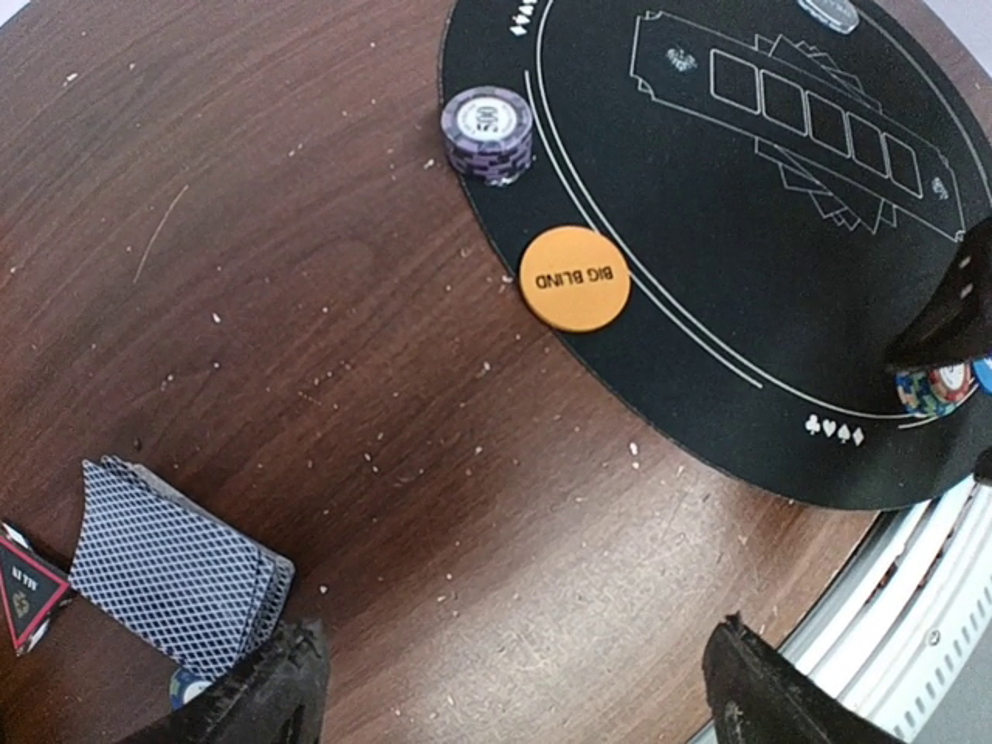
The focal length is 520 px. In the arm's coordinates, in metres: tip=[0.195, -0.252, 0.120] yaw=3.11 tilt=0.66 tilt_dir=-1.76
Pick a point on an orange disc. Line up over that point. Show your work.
Orange disc: at (574, 281)
Spot straight below the gripper: (485, 575)
Error right in the picture ≈ 0.037 m
Error up in the picture ≈ 0.122 m
Picture right, in the arm's axes = (cos(yaw), sin(yaw)) = (cos(3.11), sin(3.11)) = (-1.000, 0.032)
Picture up, in the arm's axes = (-sin(yaw), cos(yaw)) = (-0.032, -1.000)
Move = error right × picture right + error up × picture up = 0.037 × (-1.000, 0.032) + 0.122 × (-0.032, -1.000) = (-0.041, -0.121) m
Goal = tip + move = (0.195, -0.252) + (-0.041, -0.121) = (0.154, -0.373) m
Distance to move = √((-0.041)² + (-0.121)²) = 0.128 m
Already lined up (within 0.02 m)? 0.128 ≥ 0.02, so no
